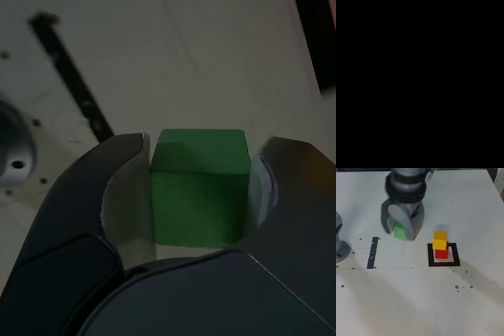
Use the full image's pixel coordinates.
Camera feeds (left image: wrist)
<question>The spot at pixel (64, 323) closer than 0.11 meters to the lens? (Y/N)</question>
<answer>Y.</answer>
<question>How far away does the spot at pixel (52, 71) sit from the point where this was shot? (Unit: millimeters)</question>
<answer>267 millimeters.</answer>
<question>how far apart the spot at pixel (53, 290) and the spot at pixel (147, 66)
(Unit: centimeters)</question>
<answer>21.5 centimeters.</answer>
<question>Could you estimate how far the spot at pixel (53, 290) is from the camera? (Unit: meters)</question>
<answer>0.061 meters.</answer>
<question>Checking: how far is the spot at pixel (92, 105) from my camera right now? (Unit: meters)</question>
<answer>0.276 meters.</answer>
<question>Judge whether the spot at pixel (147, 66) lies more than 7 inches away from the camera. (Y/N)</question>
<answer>Y.</answer>
